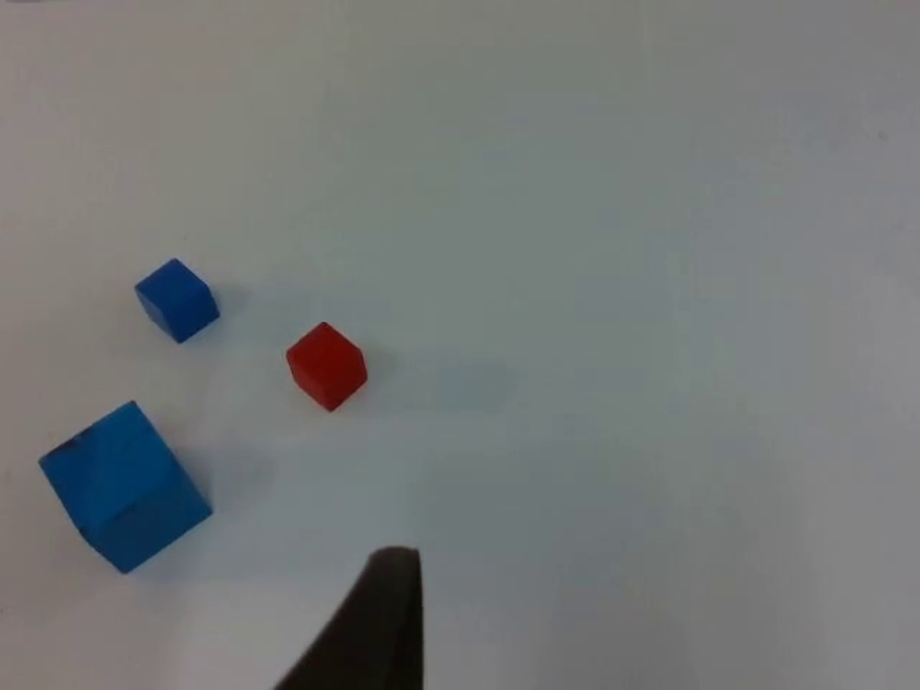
**For a two-finger grasp, how wide is the small blue block at (x=177, y=301) in cm? Number only.**
3.5

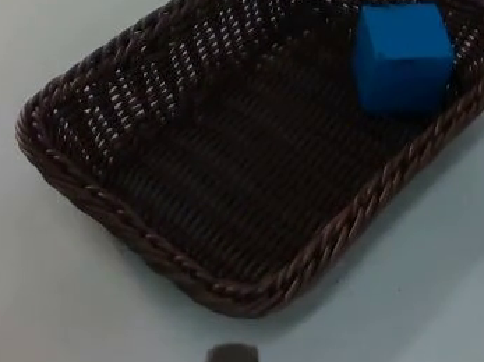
**For a two-finger grasp, how wide is the big blue block at (x=402, y=50) in cm? Number only.**
6.7

